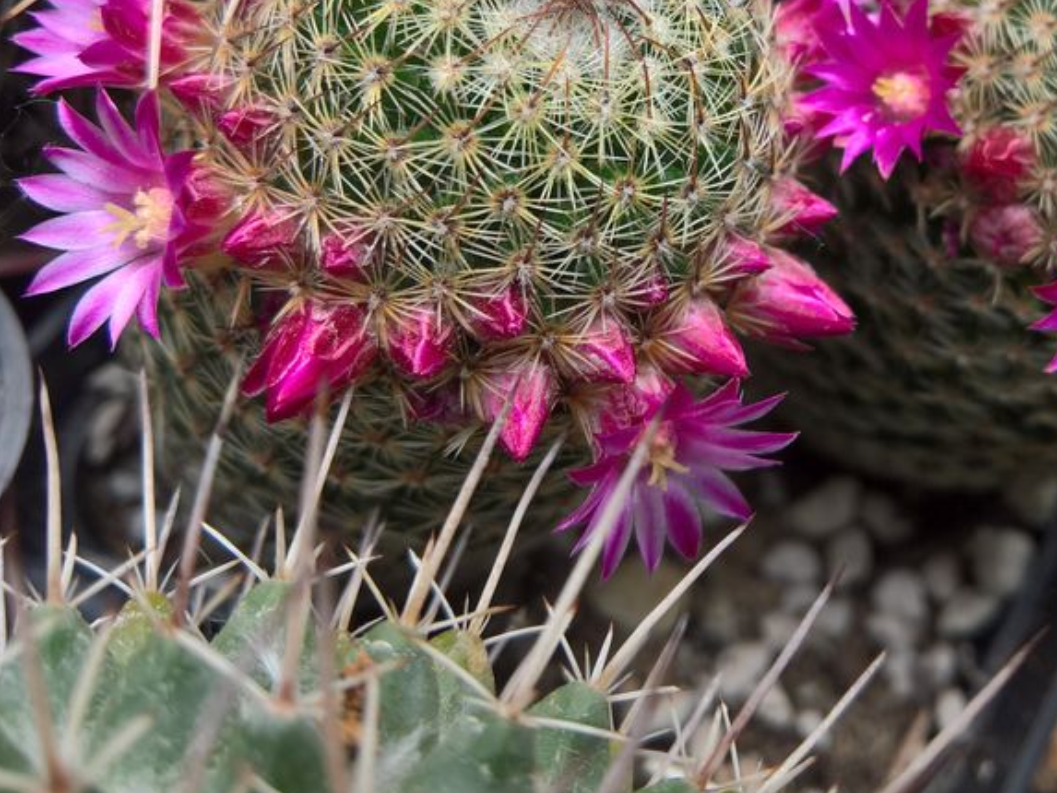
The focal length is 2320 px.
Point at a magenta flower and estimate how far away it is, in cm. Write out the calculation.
Pixel: (115, 216)
Edge pixels: (107, 96), (111, 345)
Size in the image = √((111 - 107)² + (345 - 96)²) = 249 px
Physical size ≈ 1.7 cm
Depth = focal length × physical size / size in the image = 2320 × 1.7 / 249 = 15.8 cm
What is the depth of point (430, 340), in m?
0.156
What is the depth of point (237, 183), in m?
0.160
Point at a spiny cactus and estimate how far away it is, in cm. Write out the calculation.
Pixel: (452, 163)
Edge pixels: (56, 152), (827, 207)
Size in the image = √((827 - 56)² + (207 - 152)²) = 773 px
Physical size ≈ 5.4 cm
Depth = focal length × physical size / size in the image = 2320 × 5.4 / 773 = 16.2 cm
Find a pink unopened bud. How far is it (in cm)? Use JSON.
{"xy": [788, 303], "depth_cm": 16.8}
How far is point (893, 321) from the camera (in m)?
0.189
